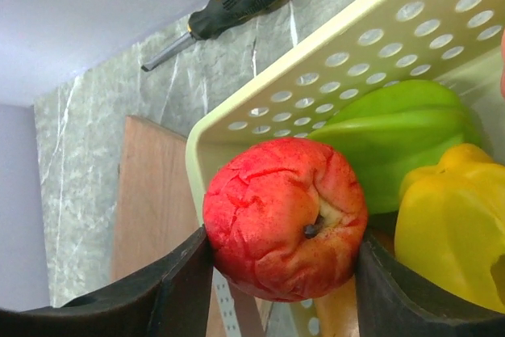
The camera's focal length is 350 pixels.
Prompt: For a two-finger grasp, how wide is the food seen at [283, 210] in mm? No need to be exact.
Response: ~56 mm.

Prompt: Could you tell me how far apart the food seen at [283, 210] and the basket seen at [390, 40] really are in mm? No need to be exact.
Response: ~73 mm.

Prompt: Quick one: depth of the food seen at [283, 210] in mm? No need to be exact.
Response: ~112 mm.

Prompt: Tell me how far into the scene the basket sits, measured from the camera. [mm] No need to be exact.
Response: ~126 mm.

